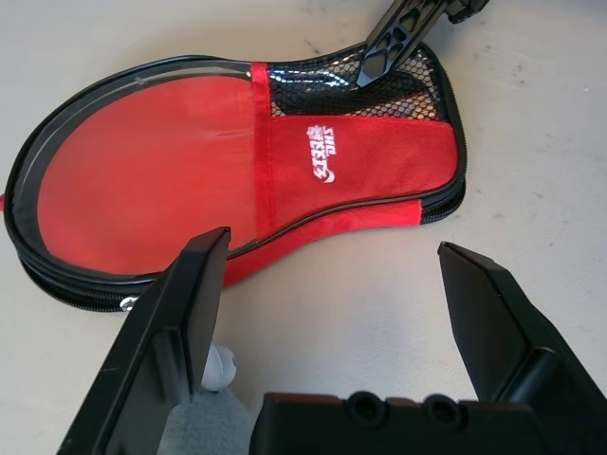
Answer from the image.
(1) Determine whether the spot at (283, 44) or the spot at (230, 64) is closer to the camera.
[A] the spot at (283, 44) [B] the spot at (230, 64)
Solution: B
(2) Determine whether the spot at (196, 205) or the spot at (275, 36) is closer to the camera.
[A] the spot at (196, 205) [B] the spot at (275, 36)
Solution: A
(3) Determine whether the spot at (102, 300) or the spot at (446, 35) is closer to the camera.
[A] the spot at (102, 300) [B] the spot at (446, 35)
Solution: A
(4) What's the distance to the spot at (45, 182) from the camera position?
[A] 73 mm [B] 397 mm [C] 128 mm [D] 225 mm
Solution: D
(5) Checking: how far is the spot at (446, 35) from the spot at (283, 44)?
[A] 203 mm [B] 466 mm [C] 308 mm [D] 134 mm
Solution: D
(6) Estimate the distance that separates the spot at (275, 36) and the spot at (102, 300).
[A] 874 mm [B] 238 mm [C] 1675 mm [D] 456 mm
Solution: B
